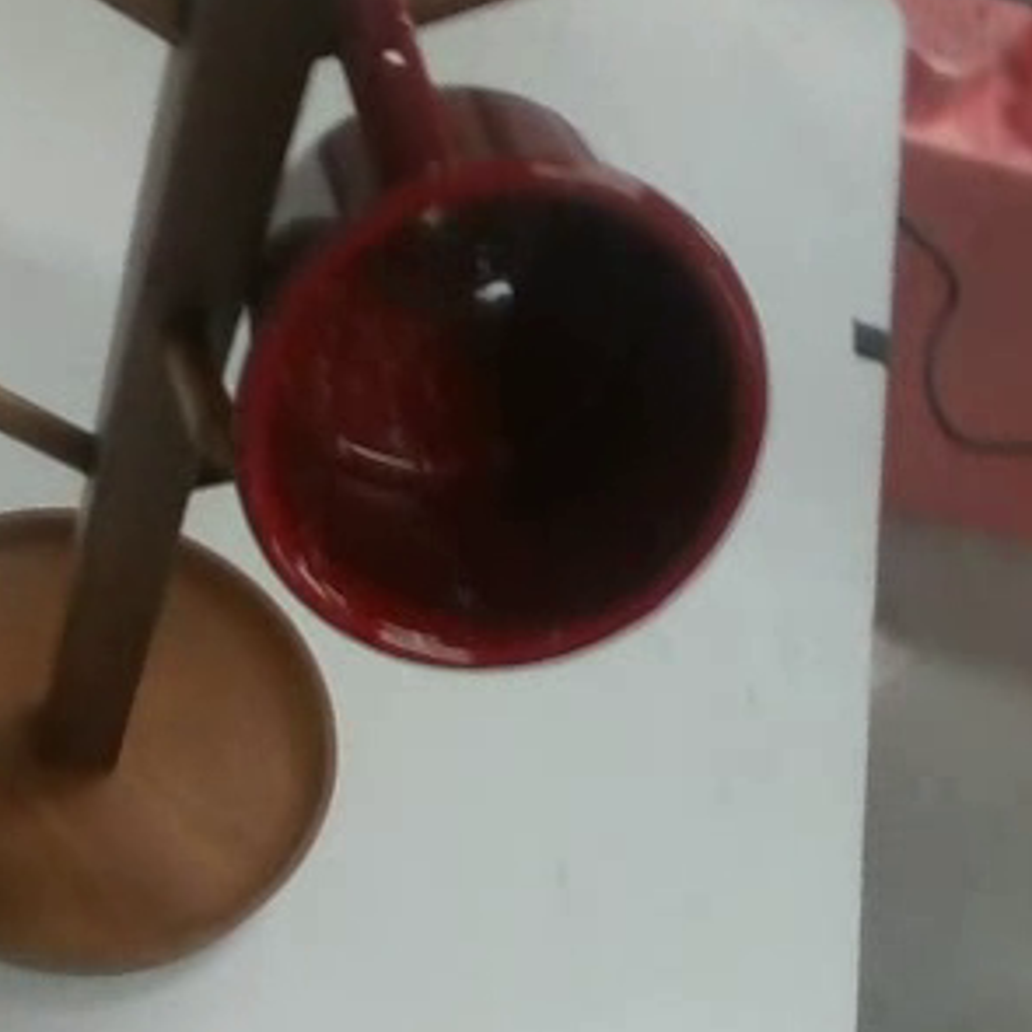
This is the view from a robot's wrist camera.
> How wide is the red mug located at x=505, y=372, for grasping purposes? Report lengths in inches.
3.6in wide.
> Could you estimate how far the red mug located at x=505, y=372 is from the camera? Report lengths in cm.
Looks like 47.6cm.
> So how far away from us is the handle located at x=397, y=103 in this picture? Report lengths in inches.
Its depth is about 14.8in.
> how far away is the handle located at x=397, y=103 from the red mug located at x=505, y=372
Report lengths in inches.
Around 4.2in.
